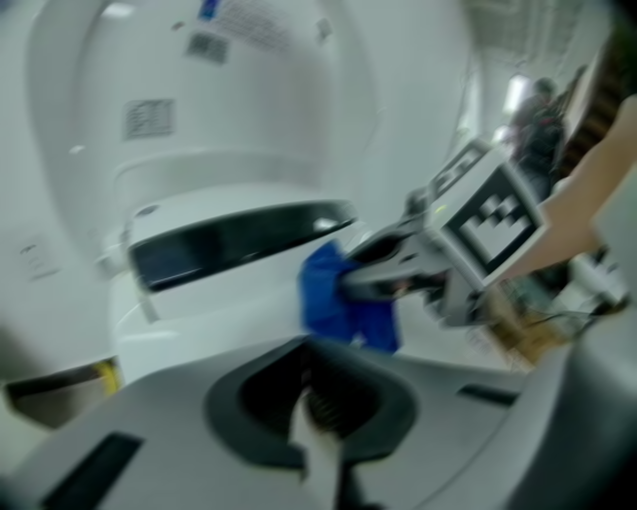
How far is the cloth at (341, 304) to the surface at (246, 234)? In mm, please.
Close to 119 millimeters.

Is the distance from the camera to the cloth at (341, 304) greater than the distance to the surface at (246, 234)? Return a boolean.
True

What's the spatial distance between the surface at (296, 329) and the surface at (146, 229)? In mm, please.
About 168 millimeters apart.

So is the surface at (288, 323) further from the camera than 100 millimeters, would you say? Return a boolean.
True

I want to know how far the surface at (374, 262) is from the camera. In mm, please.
Roughly 168 millimeters.

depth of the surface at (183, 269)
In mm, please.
Somewhere near 112 millimeters.

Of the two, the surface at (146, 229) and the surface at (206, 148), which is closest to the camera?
The surface at (146, 229) is closer to the camera.

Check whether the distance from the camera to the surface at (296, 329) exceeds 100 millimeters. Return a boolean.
True

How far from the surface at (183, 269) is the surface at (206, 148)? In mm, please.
About 137 millimeters, straight-line.

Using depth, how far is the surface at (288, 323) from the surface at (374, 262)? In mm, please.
About 104 millimeters.

